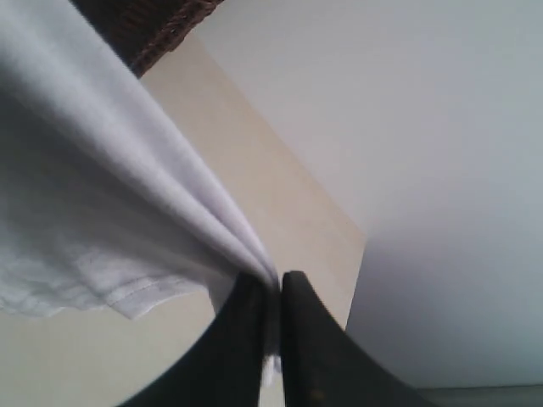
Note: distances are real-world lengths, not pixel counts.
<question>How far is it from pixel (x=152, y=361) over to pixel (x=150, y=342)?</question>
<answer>19 millimetres</answer>
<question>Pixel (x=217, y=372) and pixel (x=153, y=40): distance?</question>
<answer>455 millimetres</answer>
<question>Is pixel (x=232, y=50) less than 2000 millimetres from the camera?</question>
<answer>Yes</answer>
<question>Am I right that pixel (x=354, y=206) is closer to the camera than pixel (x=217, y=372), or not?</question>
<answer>No</answer>
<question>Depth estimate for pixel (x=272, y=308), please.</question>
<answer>99 millimetres</answer>
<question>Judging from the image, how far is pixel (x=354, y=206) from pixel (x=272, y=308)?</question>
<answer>735 millimetres</answer>
